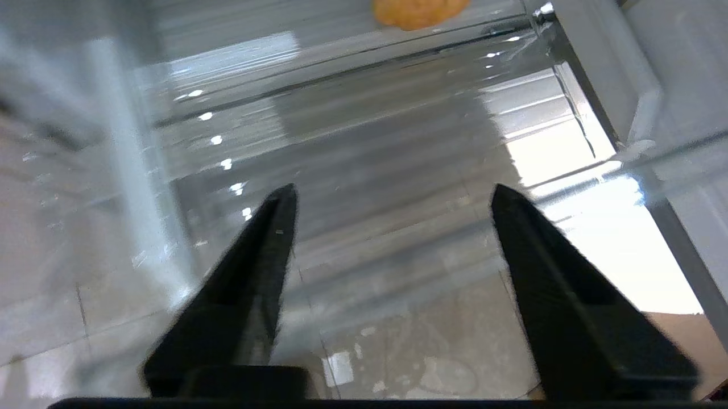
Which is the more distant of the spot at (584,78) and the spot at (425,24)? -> the spot at (584,78)
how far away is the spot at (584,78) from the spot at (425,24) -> ~20.9 centimeters
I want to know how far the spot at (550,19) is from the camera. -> ~41.6 centimeters
